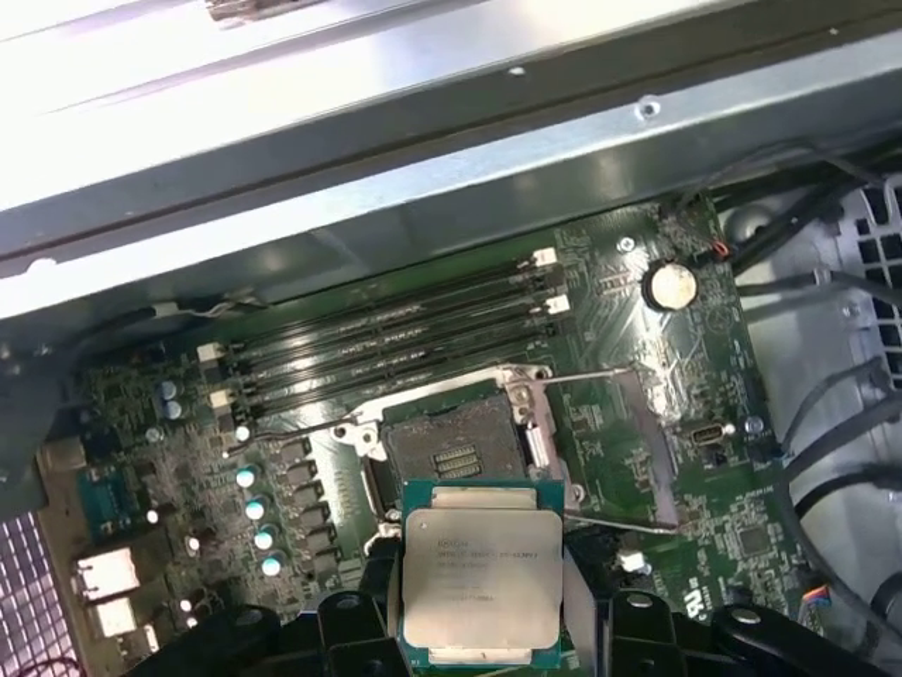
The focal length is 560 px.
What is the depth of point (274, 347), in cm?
25.1
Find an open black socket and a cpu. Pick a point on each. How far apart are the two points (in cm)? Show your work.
Open black socket: pixel (451, 444), depth: about 25.1 cm
Cpu: pixel (479, 573), depth: about 15.0 cm
Difference across the image: about 1.9 cm
Depth difference = 25.1 - 15.0 = 10.1 cm
Straight-line distance = sqrt(difference across the image^2 + depth difference^2) = sqrt(1.9^2 + 10.1^2) = 10.3 cm
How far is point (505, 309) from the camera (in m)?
0.250
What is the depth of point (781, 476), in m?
0.235
